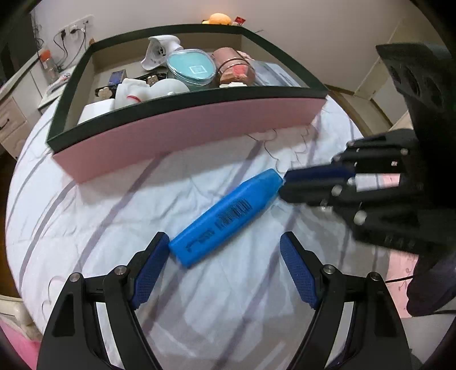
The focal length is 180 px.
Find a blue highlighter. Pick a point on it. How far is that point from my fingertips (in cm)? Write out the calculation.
Where the fingertips would meet: pixel (223, 233), depth ~ 13.1 cm
Blue highlighter: pixel (225, 219), depth ~ 11.6 cm
Forward = object depth - fingertip depth = 11.6 - 13.1 = -1.5 cm
Right of the fingertips ~ 0.1 cm
Down from the fingertips ~ -1.4 cm
Distance = sqrt(forward**2 + right**2 + down**2) = sqrt((-1.5)**2 + 0.1**2 + (-1.4)**2) = 2.1 cm
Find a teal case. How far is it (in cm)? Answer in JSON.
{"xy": [191, 68], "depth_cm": 15.4}
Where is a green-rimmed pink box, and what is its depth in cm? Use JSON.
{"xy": [199, 99], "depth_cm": 11.0}
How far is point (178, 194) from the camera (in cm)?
13.0
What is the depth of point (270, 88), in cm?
12.6
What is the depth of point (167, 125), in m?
0.116
